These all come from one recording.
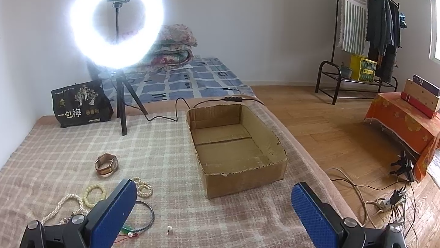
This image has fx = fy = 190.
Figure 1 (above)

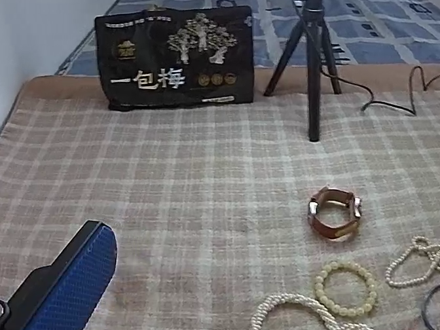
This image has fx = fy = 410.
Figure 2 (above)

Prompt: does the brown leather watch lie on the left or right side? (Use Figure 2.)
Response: Right.

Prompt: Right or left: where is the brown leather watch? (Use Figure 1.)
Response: Left.

